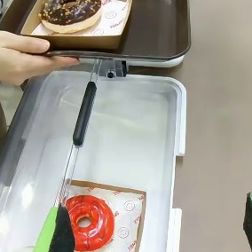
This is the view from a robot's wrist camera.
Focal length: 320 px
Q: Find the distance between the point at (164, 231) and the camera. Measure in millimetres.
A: I'd say 488 millimetres.
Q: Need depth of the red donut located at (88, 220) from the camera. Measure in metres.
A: About 0.49 metres from the camera.
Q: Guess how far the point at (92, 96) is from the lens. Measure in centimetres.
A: Close to 41 centimetres.
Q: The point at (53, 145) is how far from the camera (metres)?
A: That's 0.58 metres.
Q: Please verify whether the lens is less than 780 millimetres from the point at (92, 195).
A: Yes.
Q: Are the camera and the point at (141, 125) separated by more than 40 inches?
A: No.
